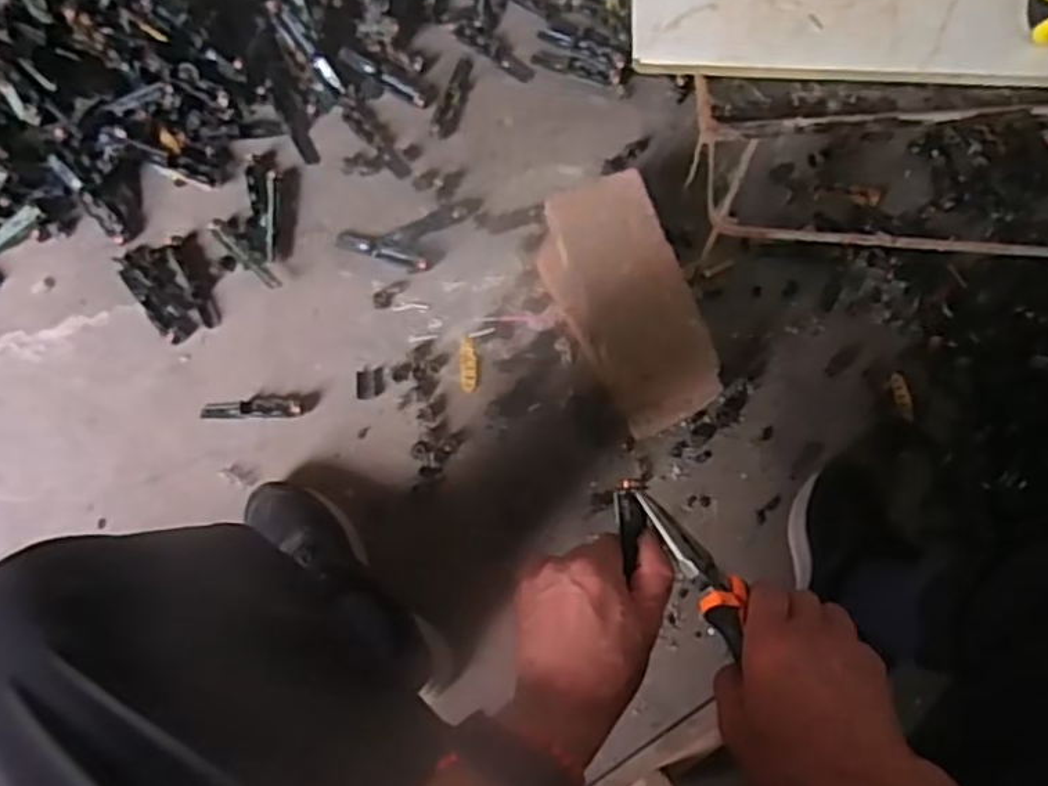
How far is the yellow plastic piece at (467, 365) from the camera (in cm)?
86.5
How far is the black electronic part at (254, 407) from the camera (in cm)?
84.9
